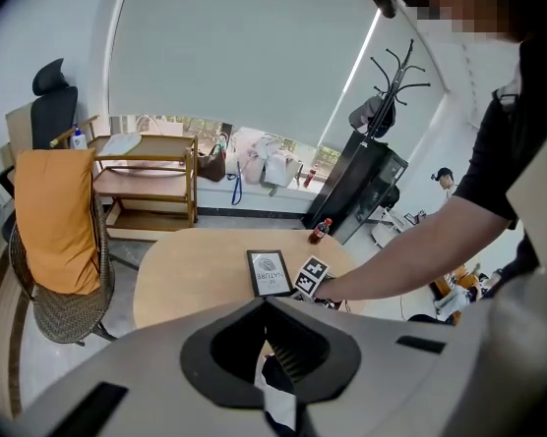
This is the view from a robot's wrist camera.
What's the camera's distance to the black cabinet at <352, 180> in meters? 1.033 meters.
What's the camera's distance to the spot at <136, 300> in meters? 0.305 meters.
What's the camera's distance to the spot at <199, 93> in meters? 0.771 meters.
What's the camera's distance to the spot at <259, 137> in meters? 1.013 meters.
